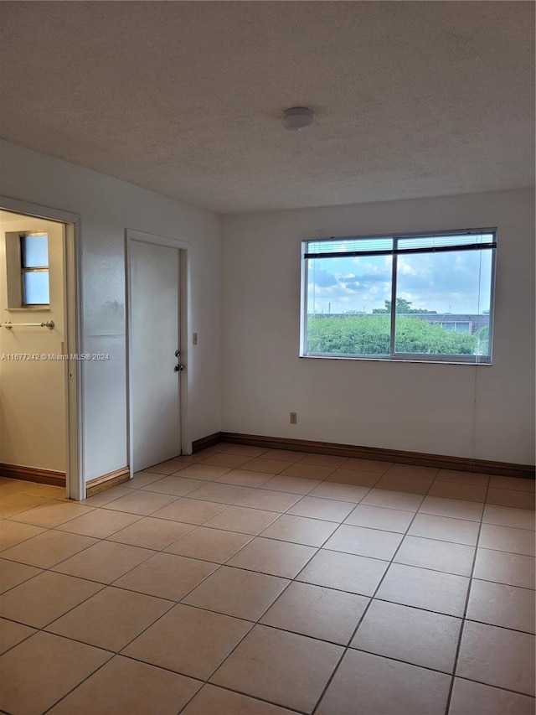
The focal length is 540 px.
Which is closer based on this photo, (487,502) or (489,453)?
(487,502)

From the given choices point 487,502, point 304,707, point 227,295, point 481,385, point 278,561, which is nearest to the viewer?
point 304,707

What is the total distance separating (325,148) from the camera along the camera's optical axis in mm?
3322

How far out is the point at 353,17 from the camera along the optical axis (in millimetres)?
1866

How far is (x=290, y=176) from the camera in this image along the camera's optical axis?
3.97 metres

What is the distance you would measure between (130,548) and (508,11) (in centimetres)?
302

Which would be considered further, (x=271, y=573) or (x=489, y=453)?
(x=489, y=453)

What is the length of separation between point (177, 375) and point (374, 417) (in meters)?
1.88

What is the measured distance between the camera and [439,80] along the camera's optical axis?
7.73 ft

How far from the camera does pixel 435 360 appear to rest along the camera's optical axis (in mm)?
4746

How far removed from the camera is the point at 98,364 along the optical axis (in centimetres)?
399

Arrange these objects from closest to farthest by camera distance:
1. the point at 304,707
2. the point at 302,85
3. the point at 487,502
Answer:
the point at 304,707
the point at 302,85
the point at 487,502

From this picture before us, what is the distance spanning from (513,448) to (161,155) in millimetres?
3559

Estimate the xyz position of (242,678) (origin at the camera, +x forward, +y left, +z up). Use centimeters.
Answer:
(195, 9, -117)

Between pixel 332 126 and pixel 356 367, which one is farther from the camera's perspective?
pixel 356 367

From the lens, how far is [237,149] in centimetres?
334

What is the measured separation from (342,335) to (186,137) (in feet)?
8.47

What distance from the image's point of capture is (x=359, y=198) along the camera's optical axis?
184 inches

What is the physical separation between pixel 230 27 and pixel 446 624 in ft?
8.31

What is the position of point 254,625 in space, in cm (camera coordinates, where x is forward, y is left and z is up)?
(228, 6, -114)

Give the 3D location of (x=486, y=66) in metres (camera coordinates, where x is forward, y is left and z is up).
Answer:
(2.23, -0.91, 1.21)

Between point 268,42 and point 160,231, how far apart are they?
9.02 feet

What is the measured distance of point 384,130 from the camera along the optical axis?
300 cm
